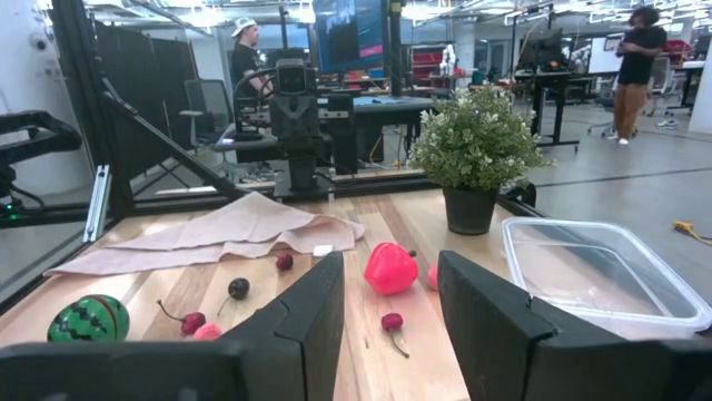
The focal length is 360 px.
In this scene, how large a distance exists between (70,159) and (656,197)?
17.241 ft

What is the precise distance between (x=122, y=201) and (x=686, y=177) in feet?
13.593

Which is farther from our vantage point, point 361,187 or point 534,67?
point 534,67

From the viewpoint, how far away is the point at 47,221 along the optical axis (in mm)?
700

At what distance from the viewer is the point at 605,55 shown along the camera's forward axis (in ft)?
14.420

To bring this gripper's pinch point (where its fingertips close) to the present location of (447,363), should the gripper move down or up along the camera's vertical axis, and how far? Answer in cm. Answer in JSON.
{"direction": "down", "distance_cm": 12.5}

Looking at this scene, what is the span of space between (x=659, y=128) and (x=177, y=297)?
643.2 centimetres

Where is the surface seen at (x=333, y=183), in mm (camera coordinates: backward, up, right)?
(-788, 42, -50)

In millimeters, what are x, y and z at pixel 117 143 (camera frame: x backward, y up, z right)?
(-679, 113, -454)

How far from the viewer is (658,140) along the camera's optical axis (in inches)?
172.03

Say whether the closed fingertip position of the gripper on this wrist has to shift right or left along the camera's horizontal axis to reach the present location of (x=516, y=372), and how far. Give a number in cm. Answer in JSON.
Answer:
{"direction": "right", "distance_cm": 1.8}

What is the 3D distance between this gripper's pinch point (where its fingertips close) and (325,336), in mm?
41

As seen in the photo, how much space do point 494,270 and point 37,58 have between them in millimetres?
4588

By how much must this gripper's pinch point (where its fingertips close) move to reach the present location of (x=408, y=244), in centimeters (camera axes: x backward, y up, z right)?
(-43.5, -4.5, 6.9)

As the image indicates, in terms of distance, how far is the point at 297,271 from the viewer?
0.484 metres

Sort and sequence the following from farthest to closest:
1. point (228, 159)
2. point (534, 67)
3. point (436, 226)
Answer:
point (534, 67) > point (228, 159) > point (436, 226)

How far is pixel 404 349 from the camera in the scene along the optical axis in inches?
13.33

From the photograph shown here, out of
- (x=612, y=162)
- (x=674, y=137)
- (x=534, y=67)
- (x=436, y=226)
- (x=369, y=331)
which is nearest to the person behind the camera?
(x=369, y=331)

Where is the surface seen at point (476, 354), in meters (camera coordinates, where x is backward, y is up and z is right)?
(-0.079, -0.034, 0.027)

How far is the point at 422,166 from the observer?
526 millimetres

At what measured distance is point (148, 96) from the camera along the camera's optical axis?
2810mm

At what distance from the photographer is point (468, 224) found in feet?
1.817

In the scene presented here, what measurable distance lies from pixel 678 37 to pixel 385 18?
17.329 ft

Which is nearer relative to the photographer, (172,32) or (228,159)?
(228,159)

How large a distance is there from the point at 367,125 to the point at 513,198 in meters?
0.661

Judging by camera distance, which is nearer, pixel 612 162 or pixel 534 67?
pixel 612 162

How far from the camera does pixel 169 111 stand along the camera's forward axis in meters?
3.115
